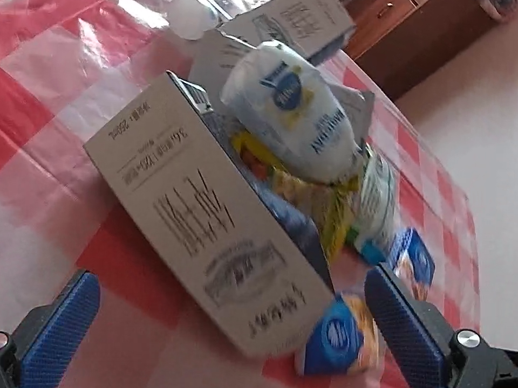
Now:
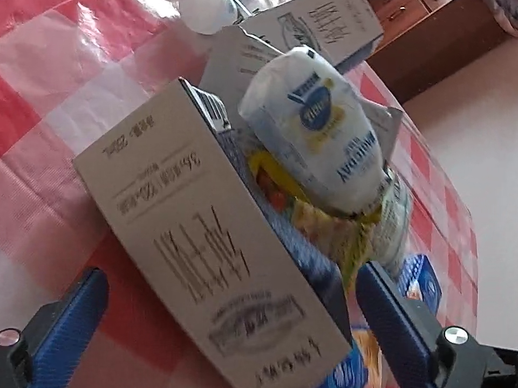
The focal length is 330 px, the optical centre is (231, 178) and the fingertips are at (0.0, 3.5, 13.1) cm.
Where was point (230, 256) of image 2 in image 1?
[216, 211]
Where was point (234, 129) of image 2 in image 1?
[218, 114]
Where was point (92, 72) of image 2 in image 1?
[95, 76]
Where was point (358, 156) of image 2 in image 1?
[328, 130]
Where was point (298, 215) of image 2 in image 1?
[277, 183]
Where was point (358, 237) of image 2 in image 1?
[336, 202]
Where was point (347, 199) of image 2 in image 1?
[323, 170]
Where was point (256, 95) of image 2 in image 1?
[234, 84]
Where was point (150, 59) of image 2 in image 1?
[144, 64]
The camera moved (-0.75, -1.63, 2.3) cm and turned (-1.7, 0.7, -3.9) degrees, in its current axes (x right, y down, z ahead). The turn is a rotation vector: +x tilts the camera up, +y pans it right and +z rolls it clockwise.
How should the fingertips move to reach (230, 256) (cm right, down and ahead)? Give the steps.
In image 1: (216, 211)
Lens distortion: small
Corrected for the turn = (216, 211) rotated by (1.7, -0.7, 3.9) degrees = (210, 200)
Disparity in y = 200 - 256 = -56 px
Pixels from centre = 200 - 178 = 22 px
Depth = (focal length * move down - pixels from centre * move ahead) / disparity = (330 * (-1.63) - 22 * 2.3) / (-56) = (-537.9 - 50.6) / (-56) = -588.5 / (-56) = 10.5 cm
Right of the camera = (x - centre x) * depth / focal length = (230 - 231) * 10.5 / 330 = 0.0 cm
Down from the camera = (y - centre y) * depth / focal length = (256 - 178) * 10.5 / 330 = 2.5 cm
Offset = (right, down, depth) - fingertips = (0.0, 2.5, 10.5) - (0.0, 3.5, 13.1) = (0.0, -1.0, -2.6) cm
Between the fingers? maybe
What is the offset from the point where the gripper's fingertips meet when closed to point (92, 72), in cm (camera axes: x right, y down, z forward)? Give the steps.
In image 1: (95, 76)
Lens distortion: large, but it mostly cancels out here
Corrected for the turn = (95, 76) rotated by (1.7, -0.7, 3.9) degrees = (97, 55)
Disparity in y = 55 - 72 = -17 px
Pixels from centre = 55 - 178 = -123 px
Depth = (focal length * move down - pixels from centre * move ahead) / disparity = (330 * (-1.63) - (-123) * 2.3) / (-17) = (-537.9 - (-282.9)) / (-17) = -255 / (-17) = 15.0 cm
Right of the camera ≈ -7.0 cm
Down from the camera ≈ -5.3 cm
Offset = (right, down, depth) - fingertips = (-7.0, -5.3, 15.0) - (0.0, 3.5, 13.1) = (-7.0, -8.8, 1.9) cm
Between the fingers? no
